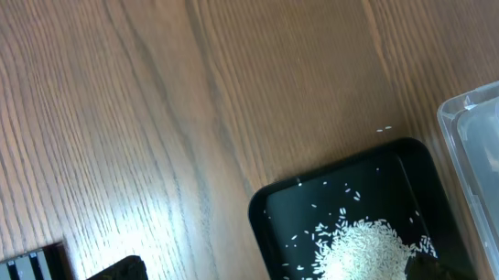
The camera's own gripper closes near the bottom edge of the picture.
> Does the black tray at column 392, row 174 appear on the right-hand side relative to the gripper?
yes
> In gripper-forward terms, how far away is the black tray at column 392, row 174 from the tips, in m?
0.215 m
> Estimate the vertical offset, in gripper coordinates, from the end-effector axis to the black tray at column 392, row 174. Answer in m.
down 0.078 m
